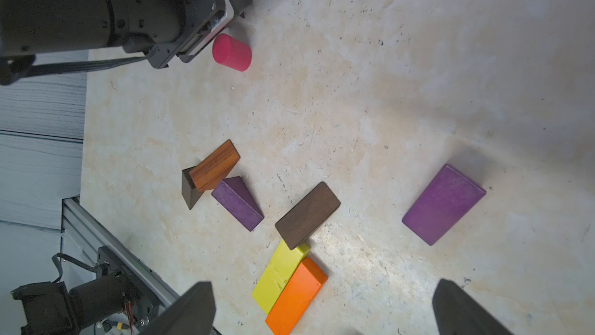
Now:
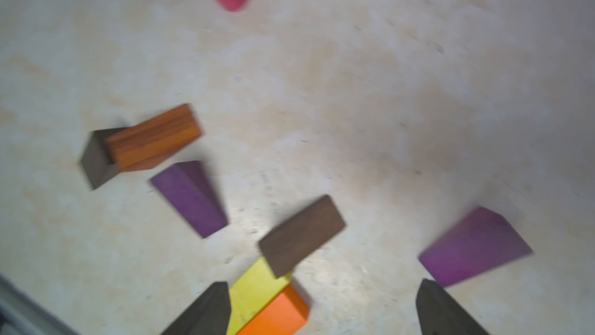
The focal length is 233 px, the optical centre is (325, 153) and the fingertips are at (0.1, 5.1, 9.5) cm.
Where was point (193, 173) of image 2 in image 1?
[237, 185]
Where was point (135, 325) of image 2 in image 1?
[223, 301]
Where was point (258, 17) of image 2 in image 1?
[257, 68]
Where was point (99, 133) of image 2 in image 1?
[185, 170]
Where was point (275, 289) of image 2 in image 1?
[296, 261]
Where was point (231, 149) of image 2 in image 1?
[257, 163]
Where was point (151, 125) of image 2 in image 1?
[210, 158]
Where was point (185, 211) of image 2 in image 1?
[235, 212]
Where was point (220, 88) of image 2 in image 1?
[245, 123]
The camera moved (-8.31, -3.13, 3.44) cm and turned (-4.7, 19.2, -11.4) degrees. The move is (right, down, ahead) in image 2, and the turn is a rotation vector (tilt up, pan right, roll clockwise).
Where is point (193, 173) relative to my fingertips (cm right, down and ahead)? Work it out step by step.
Same point in image 1: (237, 185)
Lens distortion: small
Without the rotation = (237, 185) rotated by (4.7, -19.2, 11.4) degrees = (128, 140)
Disparity in x = 128 - 193 = -65 px
Pixels from centre = 128 - 325 = -197 px
Depth = (focal length · move right - pixels from centre · move ahead) / disparity = (233 · (-8.31) - (-197) · 3.44) / (-65) = (-1936.23 - (-677.68)) / (-65) = -1258.55 / (-65) = 19.4 cm
Right of the camera = (x - centre x) · depth / focal length = (193 - 325) · 19.4 / 233 = -11.0 cm
Down from the camera = (y - centre y) · depth / focal length = (173 - 153) · 19.4 / 233 = 1.7 cm
From the fingertips = (right, down, depth) - fingertips = (-11.0, 1.7, 19.4) - (0.1, 5.1, 9.5) = (-11.1, -3.4, 9.9) cm
Between the fingers? no
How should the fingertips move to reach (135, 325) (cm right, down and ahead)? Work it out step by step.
Same point in image 1: (223, 301)
Lens distortion: small
Without the rotation = (223, 301) rotated by (4.7, -19.2, 11.4) degrees = (83, 274)
Disparity in x = 83 - 135 = -52 px
Pixels from centre = 83 - 325 = -242 px
Depth = (focal length · move right - pixels from centre · move ahead) / disparity = (233 · (-8.31) - (-242) · 3.44) / (-52) = (-1936.23 - (-832.48)) / (-52) = -1103.75 / (-52) = 21.2 cm
Right of the camera ≈ -17.4 cm
Down from the camera ≈ 14.6 cm
From the fingertips = (right, down, depth) - fingertips = (-17.4, 14.6, 21.2) - (0.1, 5.1, 9.5) = (-17.5, 9.5, 11.7) cm
Between the fingers? no
